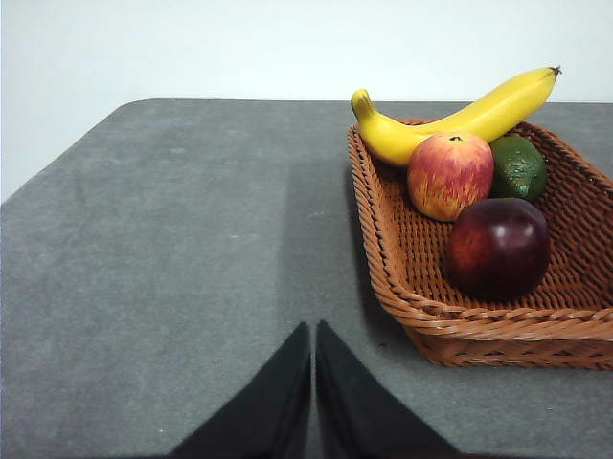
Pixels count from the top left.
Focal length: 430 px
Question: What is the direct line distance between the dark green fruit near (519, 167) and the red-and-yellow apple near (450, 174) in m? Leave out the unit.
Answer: 0.069

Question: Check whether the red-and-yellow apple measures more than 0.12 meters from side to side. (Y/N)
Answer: N

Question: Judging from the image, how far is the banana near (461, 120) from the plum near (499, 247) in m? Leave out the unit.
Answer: 0.177

